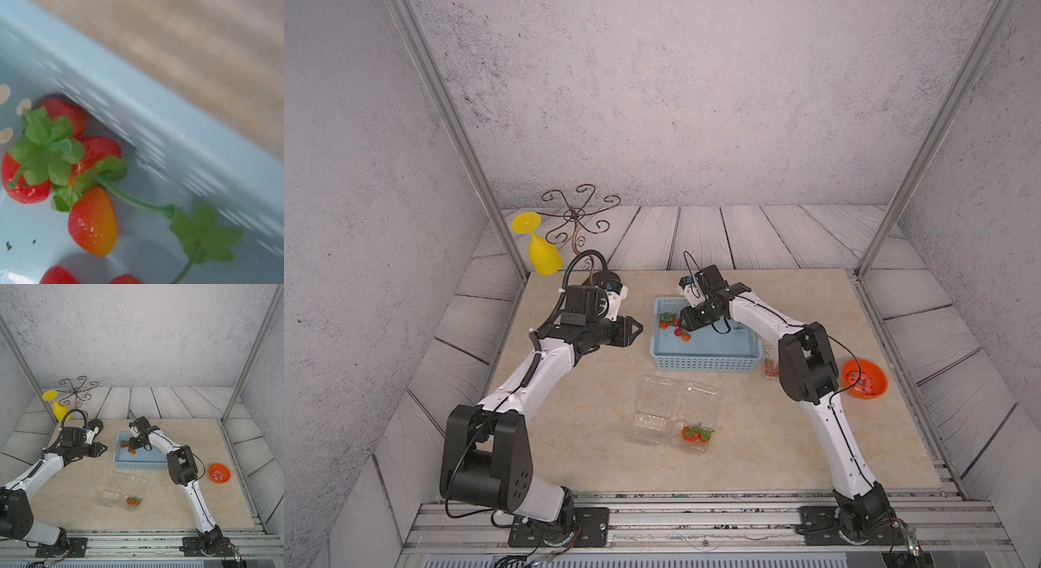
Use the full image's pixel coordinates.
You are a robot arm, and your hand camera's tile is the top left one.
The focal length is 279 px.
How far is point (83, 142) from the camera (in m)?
0.12
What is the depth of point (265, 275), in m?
0.11
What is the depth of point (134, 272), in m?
0.12
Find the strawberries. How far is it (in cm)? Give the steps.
Pixel: (92, 221)
Edge pixels: (76, 202), (115, 242)
Apparent size = √((115 - 76)² + (242 - 202)²) = 56 px
Physical size ≈ 2.1 cm
Distance = focal length × physical size / apparent size = 279 × 2.1 / 56 = 10.5 cm
